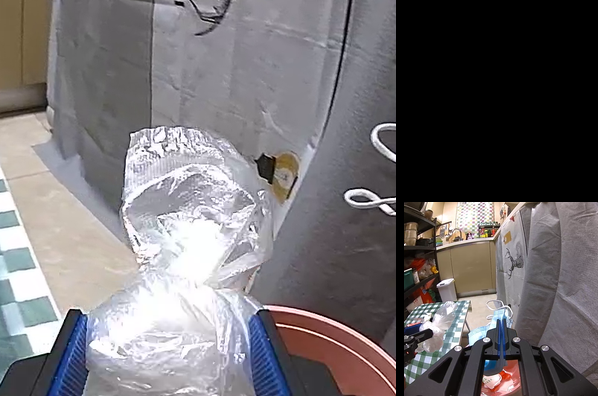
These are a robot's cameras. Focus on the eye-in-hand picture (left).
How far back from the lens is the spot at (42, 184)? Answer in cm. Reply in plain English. Somewhere near 98.7 centimeters.
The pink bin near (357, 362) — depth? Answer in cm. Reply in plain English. About 37.1 centimeters.
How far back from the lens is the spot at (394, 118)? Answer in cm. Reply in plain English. I'd estimate 33.2 centimeters.
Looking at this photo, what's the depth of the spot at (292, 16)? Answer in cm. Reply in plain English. I'd estimate 43.7 centimeters.
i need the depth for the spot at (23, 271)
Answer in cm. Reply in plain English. 33.3 centimeters or so.
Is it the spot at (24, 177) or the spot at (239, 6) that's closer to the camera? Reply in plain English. That would be the spot at (239, 6).
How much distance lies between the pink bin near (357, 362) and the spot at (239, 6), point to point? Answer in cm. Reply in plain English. I'd say 38.9 centimeters.
